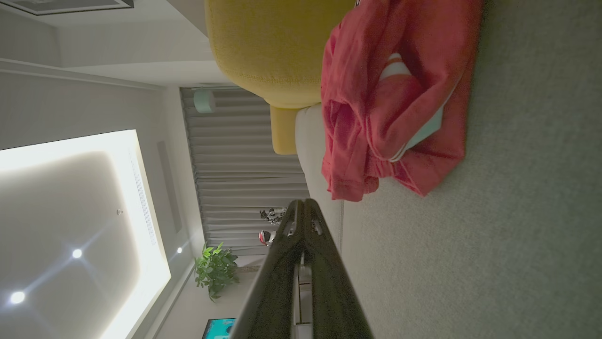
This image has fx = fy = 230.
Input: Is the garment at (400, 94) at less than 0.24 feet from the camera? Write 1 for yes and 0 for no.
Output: 0
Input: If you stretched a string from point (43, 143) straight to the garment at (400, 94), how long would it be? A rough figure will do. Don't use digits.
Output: nine feet
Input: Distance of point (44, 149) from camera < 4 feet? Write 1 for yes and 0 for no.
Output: 0
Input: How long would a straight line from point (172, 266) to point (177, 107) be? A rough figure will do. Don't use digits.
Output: eight feet
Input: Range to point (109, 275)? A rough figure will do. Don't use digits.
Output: eight feet
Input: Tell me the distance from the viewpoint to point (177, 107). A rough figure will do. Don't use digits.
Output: twelve feet
